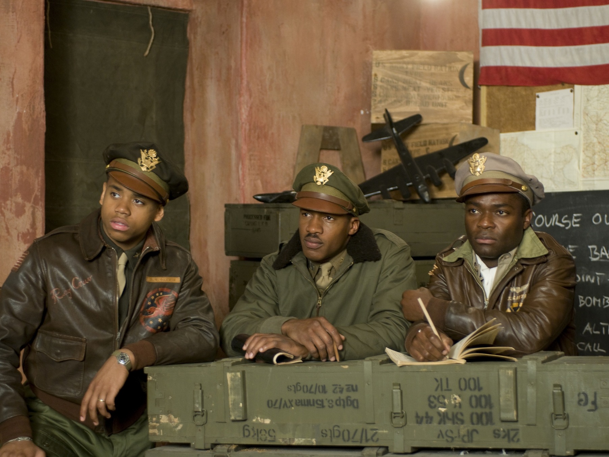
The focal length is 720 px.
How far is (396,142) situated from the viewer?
5.54 metres

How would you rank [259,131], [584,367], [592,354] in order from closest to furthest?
[584,367]
[592,354]
[259,131]

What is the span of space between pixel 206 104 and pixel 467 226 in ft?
10.6

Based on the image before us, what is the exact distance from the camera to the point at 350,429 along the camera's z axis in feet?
8.14

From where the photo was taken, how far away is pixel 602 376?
2.27 meters

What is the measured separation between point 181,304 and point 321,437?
1.03m

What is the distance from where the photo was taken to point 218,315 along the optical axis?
231 inches

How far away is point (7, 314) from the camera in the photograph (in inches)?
117

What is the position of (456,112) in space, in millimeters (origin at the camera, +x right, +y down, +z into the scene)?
(1177, -894, 5575)

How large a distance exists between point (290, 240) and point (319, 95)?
2.75 m

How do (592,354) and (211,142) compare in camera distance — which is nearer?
(592,354)

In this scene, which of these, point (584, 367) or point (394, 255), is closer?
point (584, 367)

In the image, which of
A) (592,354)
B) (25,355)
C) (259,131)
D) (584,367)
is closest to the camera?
(584,367)

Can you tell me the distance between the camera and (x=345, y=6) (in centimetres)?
609

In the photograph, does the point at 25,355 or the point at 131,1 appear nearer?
the point at 25,355

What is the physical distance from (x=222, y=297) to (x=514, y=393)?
3.77m

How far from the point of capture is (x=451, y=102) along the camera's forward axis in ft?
18.3

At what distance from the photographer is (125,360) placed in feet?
9.18

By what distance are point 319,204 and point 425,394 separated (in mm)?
1177

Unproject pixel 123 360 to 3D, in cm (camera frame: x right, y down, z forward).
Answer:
(-70, 52, 279)

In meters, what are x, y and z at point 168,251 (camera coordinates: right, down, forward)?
(-0.63, 0.11, 3.29)

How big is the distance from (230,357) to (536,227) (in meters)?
2.87

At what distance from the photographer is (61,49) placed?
5.16m
